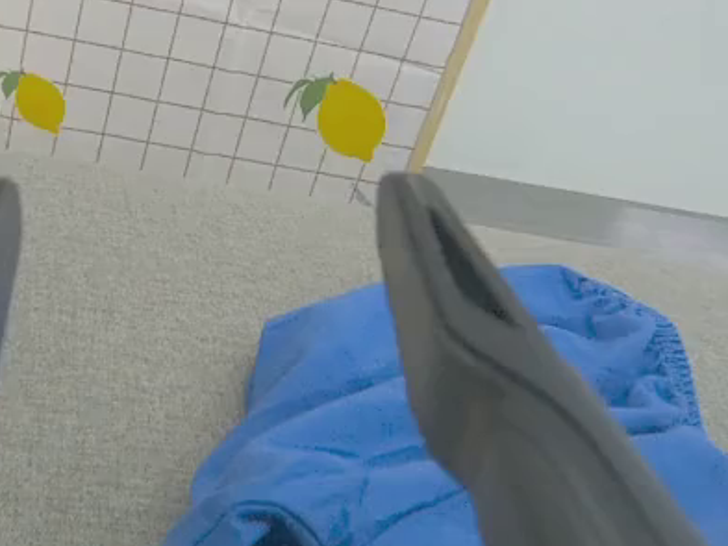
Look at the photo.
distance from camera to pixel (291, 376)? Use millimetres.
Close to 275 millimetres.

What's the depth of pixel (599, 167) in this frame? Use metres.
Looks like 1.318 metres.

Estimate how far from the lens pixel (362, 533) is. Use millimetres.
196 millimetres, roughly.

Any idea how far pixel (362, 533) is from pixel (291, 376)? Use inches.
Looks like 3.4 inches.

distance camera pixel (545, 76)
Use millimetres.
That's 1209 millimetres.

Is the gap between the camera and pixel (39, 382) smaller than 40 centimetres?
Yep

